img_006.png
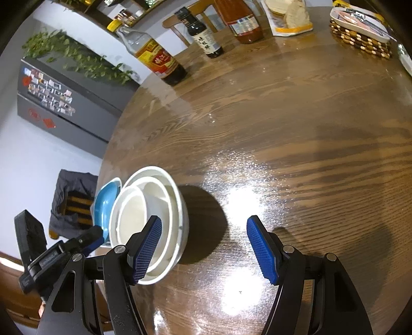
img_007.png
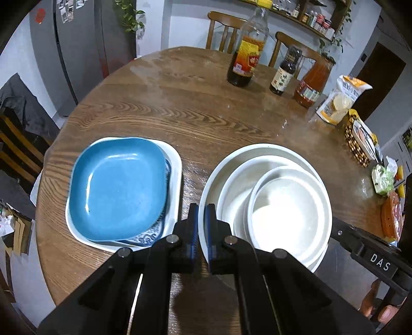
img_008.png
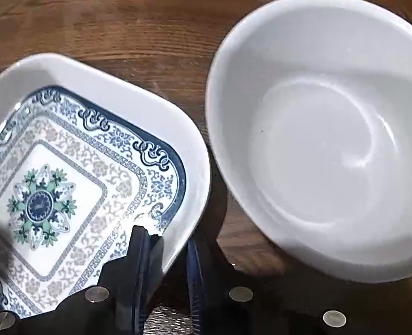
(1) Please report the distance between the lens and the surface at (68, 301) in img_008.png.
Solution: 7.0 cm
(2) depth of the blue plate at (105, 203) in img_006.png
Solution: 32.5 cm
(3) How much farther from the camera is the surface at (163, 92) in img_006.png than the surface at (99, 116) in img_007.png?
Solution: 13.8 cm
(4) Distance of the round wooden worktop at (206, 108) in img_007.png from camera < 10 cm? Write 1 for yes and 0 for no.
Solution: 0
